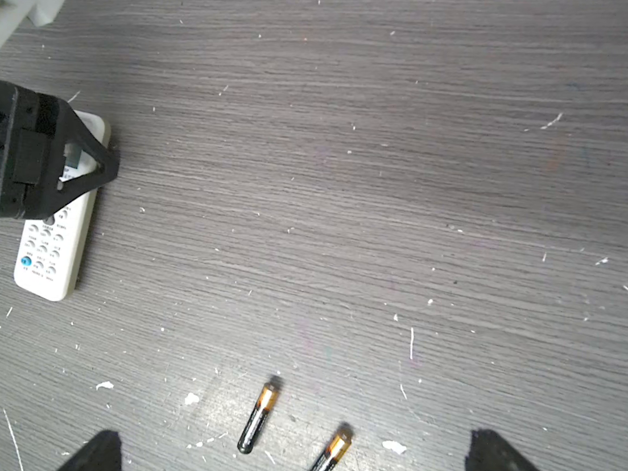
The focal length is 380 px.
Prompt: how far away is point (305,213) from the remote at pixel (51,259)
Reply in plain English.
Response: About 20.0 centimeters apart.

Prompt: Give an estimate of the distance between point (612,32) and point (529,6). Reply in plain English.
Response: It comes to 4.3 centimeters.

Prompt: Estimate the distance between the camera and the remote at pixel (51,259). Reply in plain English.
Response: It's 28.4 centimeters away.

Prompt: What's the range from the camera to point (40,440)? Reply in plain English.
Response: Depth: 29.8 centimeters.

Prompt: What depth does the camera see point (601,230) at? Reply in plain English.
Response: 20.3 centimeters.

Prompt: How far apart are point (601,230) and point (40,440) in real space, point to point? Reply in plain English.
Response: ~40.8 centimeters

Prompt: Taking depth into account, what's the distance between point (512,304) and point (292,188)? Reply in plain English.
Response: About 14.2 centimeters.

